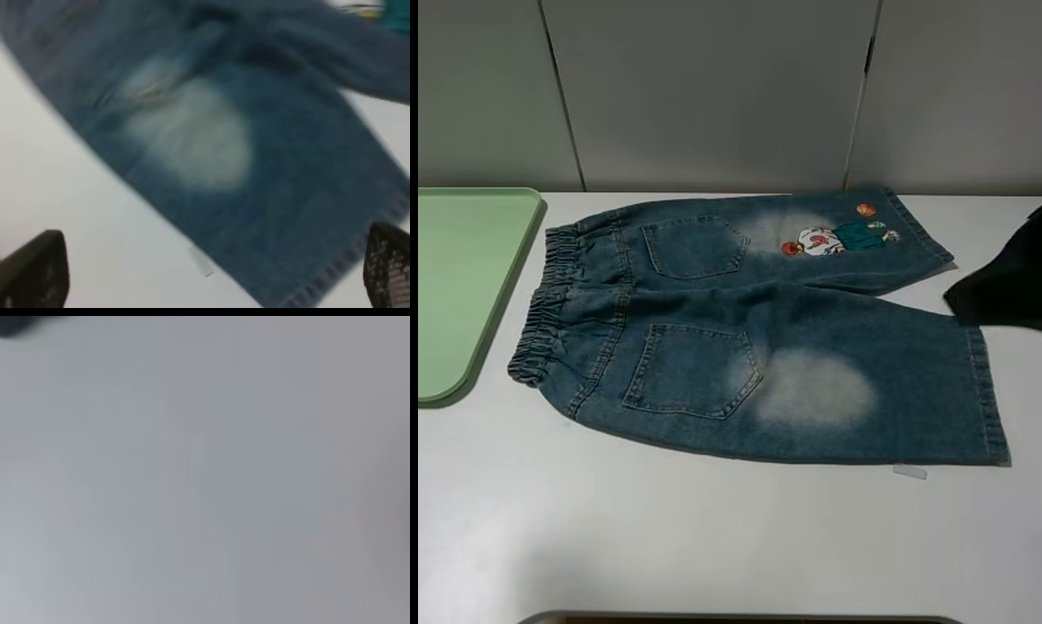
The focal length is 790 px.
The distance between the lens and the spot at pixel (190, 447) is 320 millimeters.
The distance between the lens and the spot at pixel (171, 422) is 320 millimeters.
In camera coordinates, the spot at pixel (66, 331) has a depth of 325 millimeters.
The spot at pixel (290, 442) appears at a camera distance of 320 millimeters.
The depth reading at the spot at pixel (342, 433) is 320 millimeters.
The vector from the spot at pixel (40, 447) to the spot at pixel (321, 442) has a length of 115 millimeters.
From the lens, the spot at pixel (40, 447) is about 327 millimeters away.
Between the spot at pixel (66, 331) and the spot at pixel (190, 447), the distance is 71 millimeters.
